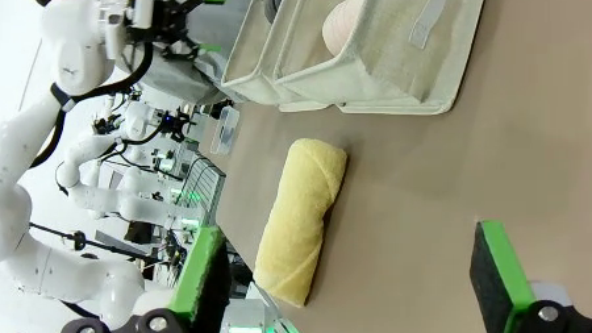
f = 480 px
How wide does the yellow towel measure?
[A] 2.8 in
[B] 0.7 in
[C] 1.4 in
A

